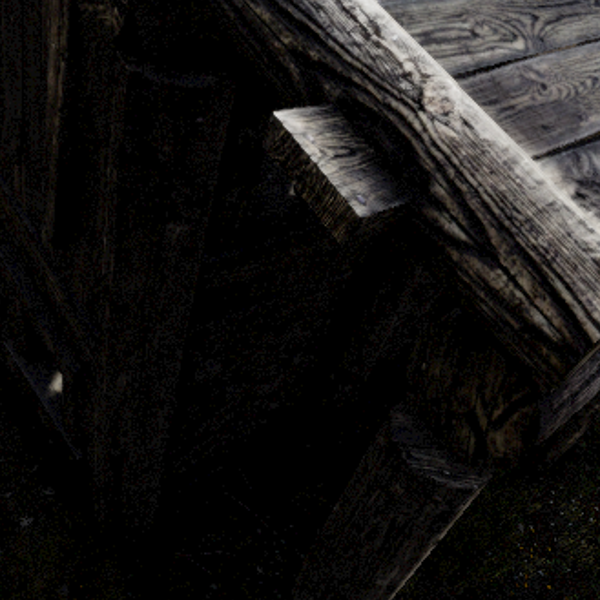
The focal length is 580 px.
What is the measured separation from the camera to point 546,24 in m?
2.67

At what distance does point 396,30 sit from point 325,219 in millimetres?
647

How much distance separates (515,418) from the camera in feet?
6.27

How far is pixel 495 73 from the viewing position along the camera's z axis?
2239mm

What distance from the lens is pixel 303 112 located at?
173 centimetres

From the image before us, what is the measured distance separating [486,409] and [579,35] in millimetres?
1906

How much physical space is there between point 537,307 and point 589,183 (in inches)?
32.9

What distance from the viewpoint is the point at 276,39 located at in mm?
1891

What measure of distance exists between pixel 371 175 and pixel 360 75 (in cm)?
32

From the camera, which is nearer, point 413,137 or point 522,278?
point 522,278

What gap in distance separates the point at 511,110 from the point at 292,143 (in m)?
0.98

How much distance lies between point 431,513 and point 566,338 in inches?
38.5

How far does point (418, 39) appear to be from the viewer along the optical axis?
2.20 metres

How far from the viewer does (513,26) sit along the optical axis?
8.32ft

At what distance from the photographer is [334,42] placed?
5.89ft

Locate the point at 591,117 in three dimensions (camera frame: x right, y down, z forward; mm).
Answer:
(1186, -733, 2334)

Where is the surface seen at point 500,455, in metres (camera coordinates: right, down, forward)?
(0.71, 0.55, 1.99)

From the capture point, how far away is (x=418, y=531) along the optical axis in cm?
223

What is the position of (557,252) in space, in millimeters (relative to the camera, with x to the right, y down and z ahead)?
(679, -122, 1505)
